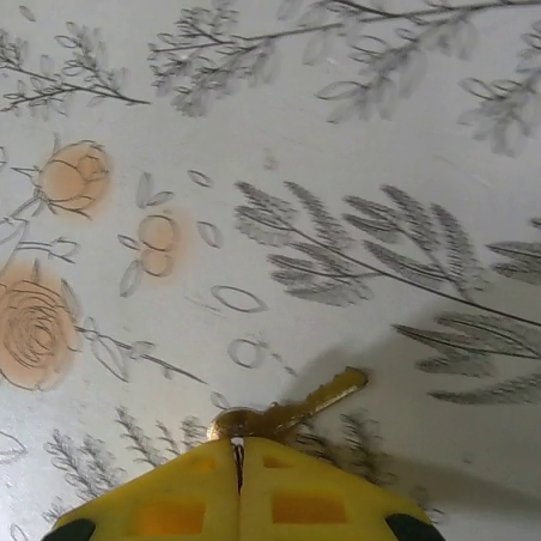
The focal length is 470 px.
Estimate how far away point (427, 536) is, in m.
0.06
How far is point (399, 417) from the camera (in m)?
0.09
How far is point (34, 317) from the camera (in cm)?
11.3
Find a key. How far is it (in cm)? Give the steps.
Location: (273, 424)
Endpoints: (211, 439), (364, 386)
Size in the image = sqrt((364 - 211)**2 + (439 - 386)**2) = 162 px
Physical size ~ 3.4 cm
Depth = focal length * physical size / size in the image = 470 * 3.4 / 162 = 9.9 cm
